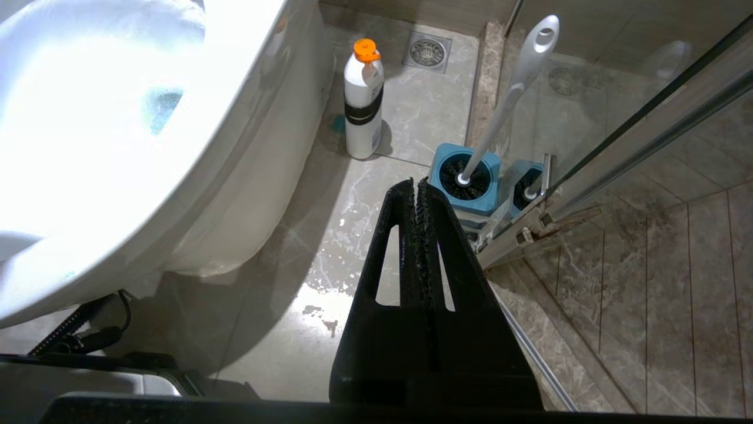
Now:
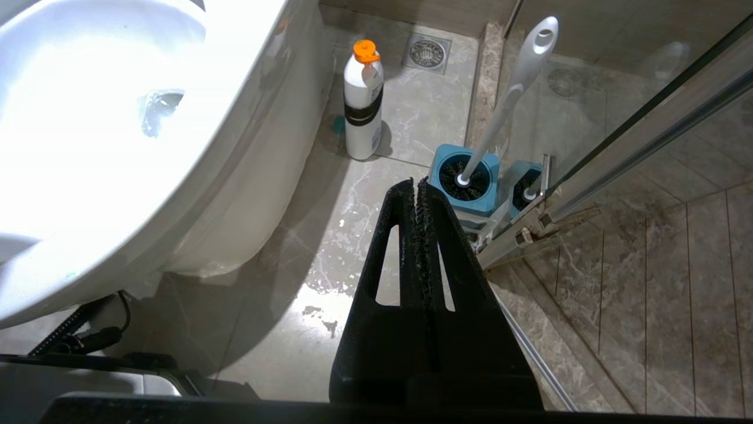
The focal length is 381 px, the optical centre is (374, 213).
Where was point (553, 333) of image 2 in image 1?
[553, 332]
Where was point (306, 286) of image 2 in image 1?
[306, 285]
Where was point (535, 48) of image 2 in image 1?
[536, 47]
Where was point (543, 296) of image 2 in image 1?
[543, 296]
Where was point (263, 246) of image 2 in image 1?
[263, 245]
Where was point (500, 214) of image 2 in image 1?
[501, 214]
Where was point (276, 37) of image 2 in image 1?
[275, 36]
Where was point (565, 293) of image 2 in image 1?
[565, 293]
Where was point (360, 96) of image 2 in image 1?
[360, 95]
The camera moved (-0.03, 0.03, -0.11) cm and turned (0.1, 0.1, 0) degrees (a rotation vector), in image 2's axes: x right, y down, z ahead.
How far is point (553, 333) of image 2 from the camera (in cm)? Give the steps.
Same point in image 1: (553, 332)
Lens distortion: small
Without the rotation = (553, 332) rotated by (-0.1, -0.1, 0) degrees = (552, 333)
Disparity in x = 552 − 553 = -1 px, too small to triangulate
Depth by eye ≈ 59.5 cm
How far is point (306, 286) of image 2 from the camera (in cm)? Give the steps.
Same point in image 1: (306, 285)
Lens distortion: small
Without the rotation = (306, 285) rotated by (-0.1, -0.1, 0) degrees = (305, 286)
Disparity in x = 305 − 306 = -1 px, too small to triangulate
Depth by eye ≈ 64.3 cm
